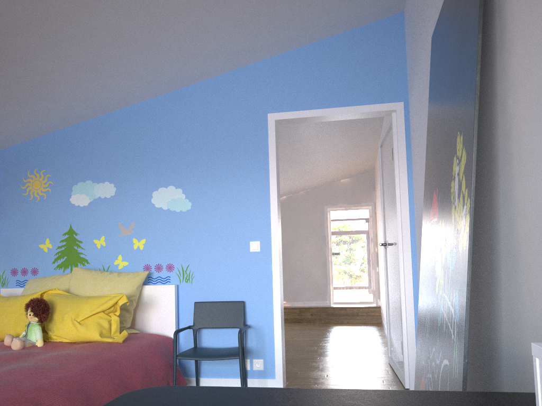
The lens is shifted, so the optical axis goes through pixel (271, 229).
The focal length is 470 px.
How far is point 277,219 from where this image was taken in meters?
3.61

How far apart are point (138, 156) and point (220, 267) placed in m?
1.16

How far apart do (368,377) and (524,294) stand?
9.17 feet

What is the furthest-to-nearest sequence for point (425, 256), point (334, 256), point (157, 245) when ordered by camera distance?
1. point (334, 256)
2. point (157, 245)
3. point (425, 256)

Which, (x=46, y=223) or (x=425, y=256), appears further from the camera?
(x=46, y=223)

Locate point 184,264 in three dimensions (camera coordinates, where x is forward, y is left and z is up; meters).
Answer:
(3.74, 0.69, -0.28)

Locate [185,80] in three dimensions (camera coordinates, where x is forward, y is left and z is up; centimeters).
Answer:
(373, 68, 118)

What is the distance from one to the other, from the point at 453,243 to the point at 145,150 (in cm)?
299

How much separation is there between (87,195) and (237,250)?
1382 mm

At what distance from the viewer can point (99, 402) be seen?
244cm

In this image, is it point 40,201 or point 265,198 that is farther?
point 40,201

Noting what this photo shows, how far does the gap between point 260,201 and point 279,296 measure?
0.75m

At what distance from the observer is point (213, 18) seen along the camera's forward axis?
3.00m

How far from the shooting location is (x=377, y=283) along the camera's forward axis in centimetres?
977

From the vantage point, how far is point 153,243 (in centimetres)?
380

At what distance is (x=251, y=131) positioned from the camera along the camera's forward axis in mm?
3707

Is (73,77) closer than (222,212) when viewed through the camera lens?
Yes

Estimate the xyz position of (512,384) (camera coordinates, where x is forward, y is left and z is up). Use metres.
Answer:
(1.35, -0.70, -0.45)

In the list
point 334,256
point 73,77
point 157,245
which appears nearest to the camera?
point 73,77

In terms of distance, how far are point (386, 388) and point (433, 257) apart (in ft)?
6.56

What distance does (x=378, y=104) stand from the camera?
3528 mm

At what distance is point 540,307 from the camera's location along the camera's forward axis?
3.67ft

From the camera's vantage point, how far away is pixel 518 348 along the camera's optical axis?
1.28 meters
